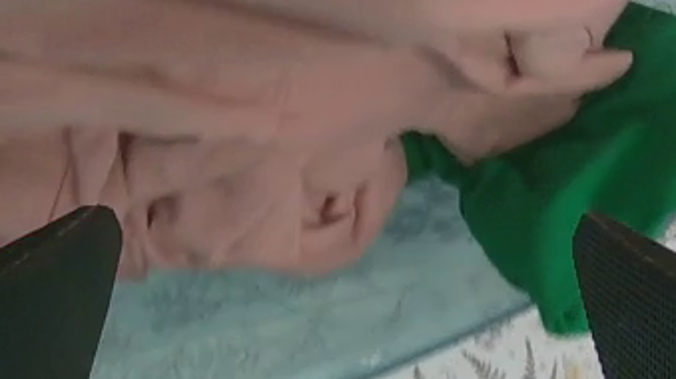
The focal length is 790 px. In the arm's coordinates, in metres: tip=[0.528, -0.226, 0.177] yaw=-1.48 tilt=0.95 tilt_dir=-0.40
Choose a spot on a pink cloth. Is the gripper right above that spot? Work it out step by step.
Pink cloth: pixel (14, 6)
Going straight down, the gripper lands at: (143, 166)
Offset right in the picture ≈ -0.044 m
Offset up in the picture ≈ 0.044 m
Picture right, in the arm's axes = (cos(yaw), sin(yaw)) = (cos(-1.48), sin(-1.48)) = (0.091, -0.996)
Picture up, in the arm's axes = (-sin(yaw), cos(yaw)) = (0.996, 0.091)
Move = offset right × picture right + offset up × picture up = -0.044 × (0.091, -0.996) + 0.044 × (0.996, 0.091) = (0.040, 0.048) m
Goal = tip + move = (0.528, -0.226) + (0.040, 0.048) = (0.568, -0.178) m
Length of the move = √(0.040² + 0.048²) = 0.062 m
Lined up (within 0.02 m)? 0.062 ≥ 0.02, so no
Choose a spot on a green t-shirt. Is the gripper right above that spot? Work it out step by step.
Green t-shirt: pixel (663, 140)
Going straight down, the gripper lands at: (143, 166)
Offset right in the picture ≈ 0.175 m
Offset up in the picture ≈ 0.006 m
Picture right, in the arm's axes = (cos(yaw), sin(yaw)) = (cos(-1.48), sin(-1.48)) = (0.091, -0.996)
Picture up, in the arm's axes = (-sin(yaw), cos(yaw)) = (0.996, 0.091)
Move = offset right × picture right + offset up × picture up = 0.175 × (0.091, -0.996) + 0.006 × (0.996, 0.091) = (0.022, -0.174) m
Goal = tip + move = (0.528, -0.226) + (0.022, -0.174) = (0.550, -0.400) m
Length of the move = √(0.022² + (-0.174)²) = 0.175 m
Lined up (within 0.02 m)? 0.175 ≥ 0.02, so no
